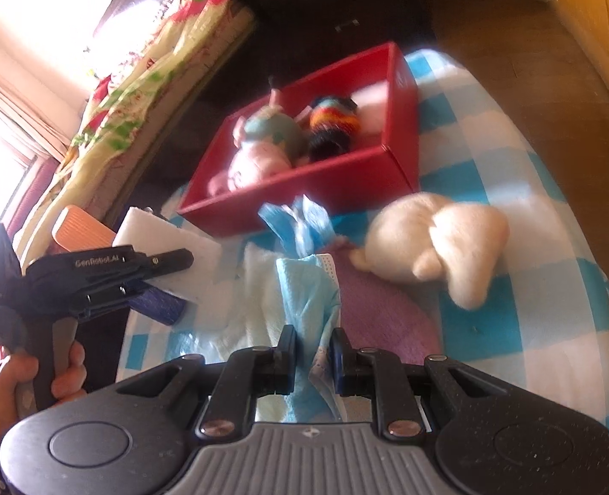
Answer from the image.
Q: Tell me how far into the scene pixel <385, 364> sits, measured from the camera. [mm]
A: 83 millimetres
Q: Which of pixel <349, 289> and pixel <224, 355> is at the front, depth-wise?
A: Pixel <349, 289>
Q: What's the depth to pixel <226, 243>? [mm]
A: 401 millimetres
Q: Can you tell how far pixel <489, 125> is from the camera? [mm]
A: 250 millimetres
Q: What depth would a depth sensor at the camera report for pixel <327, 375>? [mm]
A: 111 millimetres
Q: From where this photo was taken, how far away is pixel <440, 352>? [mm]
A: 189 millimetres
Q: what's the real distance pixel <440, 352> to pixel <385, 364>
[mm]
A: 131 millimetres
